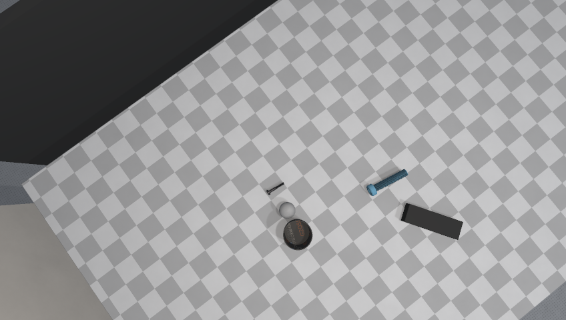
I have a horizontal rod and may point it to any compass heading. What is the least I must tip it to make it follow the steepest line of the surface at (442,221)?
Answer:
0 degrees
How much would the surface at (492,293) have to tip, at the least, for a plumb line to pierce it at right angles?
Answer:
0 degrees
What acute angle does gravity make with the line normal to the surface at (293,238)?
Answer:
0 degrees
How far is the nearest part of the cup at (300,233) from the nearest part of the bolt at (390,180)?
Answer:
146 mm
